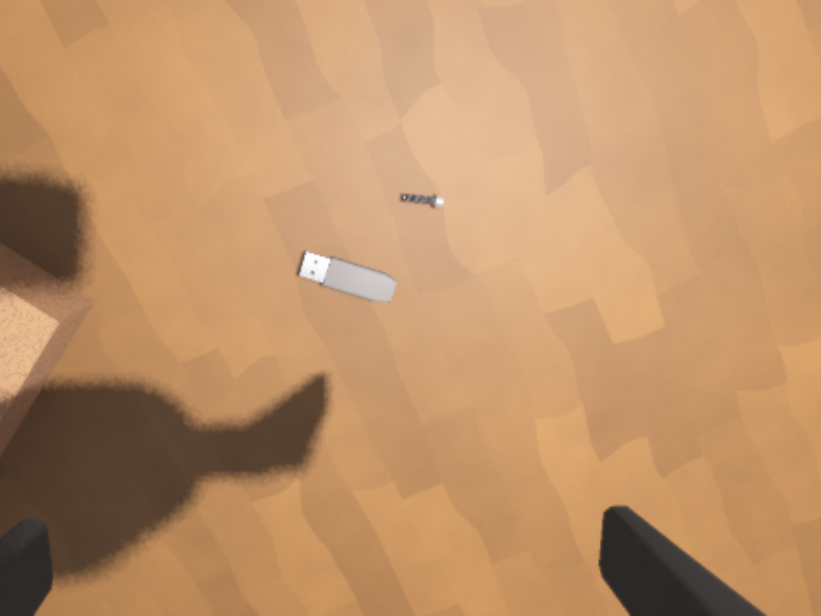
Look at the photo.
Operator: What's the distance from the claw tips to the USB stick near column 348, row 278?
Robot: 7.2 inches
Operator: how much distance between gripper fingers and the bolt near column 423, row 199
Robot: 7.8 inches
Operator: So is point column 792, row 170 left of the fingers, or right of them?
Robot: right
Operator: how far is the hand from point column 531, row 385 at the finger tips
Robot: 8.6 inches
Operator: Follow the gripper's pointing line: does it get within 2 inches of point column 520, row 514?
Robot: no
Operator: Gripper vs point column 792, row 170 in the camera picture: move up or move down to point straight at it?
Robot: up
Operator: How much farther forward along the gripper's pointing direction is point column 520, row 514 than the fingertips?
Robot: 7.4 inches
